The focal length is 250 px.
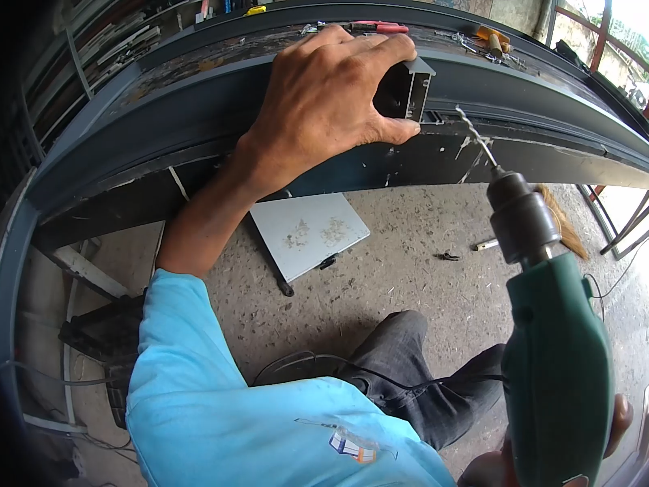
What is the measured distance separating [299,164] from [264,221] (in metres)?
0.889

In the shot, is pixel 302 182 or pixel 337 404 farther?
pixel 337 404

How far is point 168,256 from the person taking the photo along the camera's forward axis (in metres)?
0.230

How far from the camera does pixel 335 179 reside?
0.240 meters

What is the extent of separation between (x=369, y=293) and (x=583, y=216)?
1.573 metres

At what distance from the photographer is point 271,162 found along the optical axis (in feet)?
0.487

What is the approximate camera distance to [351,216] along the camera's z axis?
3.329ft

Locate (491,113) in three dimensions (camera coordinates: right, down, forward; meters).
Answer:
(0.166, -0.134, 0.186)

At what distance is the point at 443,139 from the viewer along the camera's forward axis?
200 millimetres

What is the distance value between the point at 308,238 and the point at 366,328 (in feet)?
1.328

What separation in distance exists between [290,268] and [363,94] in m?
0.839

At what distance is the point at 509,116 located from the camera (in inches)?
7.29

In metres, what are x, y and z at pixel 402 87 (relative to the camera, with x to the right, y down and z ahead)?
(0.063, -0.134, 0.175)

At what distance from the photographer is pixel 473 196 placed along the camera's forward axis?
106.7 centimetres

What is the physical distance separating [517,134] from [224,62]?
17.32 inches

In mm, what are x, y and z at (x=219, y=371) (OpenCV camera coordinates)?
(-104, 121, 201)

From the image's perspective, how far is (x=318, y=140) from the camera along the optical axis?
142 millimetres

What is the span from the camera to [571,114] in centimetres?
18.3

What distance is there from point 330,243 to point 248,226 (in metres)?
0.380
